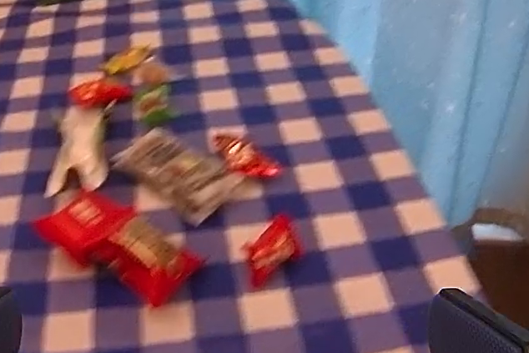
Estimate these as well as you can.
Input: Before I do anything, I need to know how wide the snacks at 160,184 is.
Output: 4.2 cm
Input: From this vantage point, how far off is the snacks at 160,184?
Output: 41.4 cm
